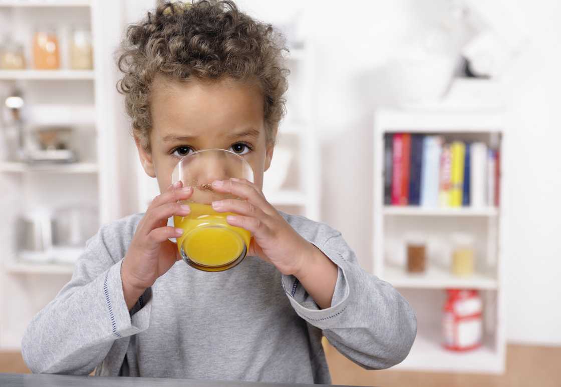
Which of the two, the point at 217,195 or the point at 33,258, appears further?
the point at 33,258

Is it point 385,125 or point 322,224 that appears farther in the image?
point 385,125

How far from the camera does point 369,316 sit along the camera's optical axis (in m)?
0.80

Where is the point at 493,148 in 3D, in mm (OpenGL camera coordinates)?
(926, 196, -2629)

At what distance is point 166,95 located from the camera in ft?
2.98

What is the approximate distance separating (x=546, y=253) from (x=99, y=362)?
2.37 meters

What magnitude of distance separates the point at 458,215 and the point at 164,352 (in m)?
2.00

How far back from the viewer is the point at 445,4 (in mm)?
2613

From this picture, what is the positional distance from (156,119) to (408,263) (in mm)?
1798

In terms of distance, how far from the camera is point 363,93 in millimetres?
2723

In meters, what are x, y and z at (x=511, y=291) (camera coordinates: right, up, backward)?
(1.05, -0.44, -2.74)

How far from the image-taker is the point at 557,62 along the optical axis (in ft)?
8.49

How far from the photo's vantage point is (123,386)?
1.85 ft

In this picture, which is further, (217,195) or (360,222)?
(360,222)

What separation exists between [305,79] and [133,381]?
6.77 ft

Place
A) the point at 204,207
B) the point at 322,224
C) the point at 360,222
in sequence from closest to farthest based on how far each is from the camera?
the point at 204,207 → the point at 322,224 → the point at 360,222

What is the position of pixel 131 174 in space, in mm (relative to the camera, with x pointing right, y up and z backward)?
(-705, 90, -2863)

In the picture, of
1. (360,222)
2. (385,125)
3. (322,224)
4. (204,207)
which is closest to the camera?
(204,207)

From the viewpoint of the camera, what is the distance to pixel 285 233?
0.74m

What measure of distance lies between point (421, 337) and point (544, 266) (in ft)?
2.11

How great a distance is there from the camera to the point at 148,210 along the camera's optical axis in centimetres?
73

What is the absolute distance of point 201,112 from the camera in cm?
86

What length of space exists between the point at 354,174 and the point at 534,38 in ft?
3.16
